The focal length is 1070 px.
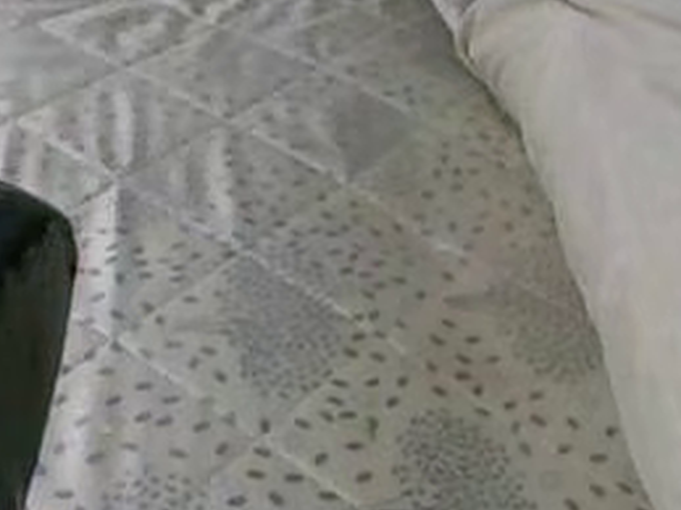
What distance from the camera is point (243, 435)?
1.810ft

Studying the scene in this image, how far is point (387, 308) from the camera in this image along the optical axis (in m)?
0.629

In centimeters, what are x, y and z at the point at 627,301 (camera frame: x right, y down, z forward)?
(14.0, 2.2, 52.1)

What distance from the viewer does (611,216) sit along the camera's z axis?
548 mm

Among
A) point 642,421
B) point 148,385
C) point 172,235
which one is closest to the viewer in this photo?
point 642,421

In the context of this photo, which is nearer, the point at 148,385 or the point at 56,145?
the point at 148,385

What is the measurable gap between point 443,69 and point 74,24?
28.9 centimetres

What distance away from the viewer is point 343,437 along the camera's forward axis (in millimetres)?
556

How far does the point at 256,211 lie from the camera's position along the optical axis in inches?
26.76

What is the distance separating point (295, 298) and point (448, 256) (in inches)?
4.14

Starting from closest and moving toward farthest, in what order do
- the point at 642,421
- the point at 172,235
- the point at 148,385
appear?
1. the point at 642,421
2. the point at 148,385
3. the point at 172,235

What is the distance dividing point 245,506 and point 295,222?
21.1 cm

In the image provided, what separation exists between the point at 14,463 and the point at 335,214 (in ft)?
1.961

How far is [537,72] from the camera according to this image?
0.666 m

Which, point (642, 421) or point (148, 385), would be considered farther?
point (148, 385)

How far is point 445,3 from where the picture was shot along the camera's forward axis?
0.894m

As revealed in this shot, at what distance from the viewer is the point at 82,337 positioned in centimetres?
58.9

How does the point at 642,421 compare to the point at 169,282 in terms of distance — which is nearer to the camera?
the point at 642,421

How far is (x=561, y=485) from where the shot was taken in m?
0.552

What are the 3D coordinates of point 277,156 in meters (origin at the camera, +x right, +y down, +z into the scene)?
(-0.042, -0.067, 0.725)

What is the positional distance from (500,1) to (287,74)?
169 mm

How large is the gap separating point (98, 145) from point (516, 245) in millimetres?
285

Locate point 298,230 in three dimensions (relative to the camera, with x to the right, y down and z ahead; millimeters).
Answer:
(-26, -16, 671)
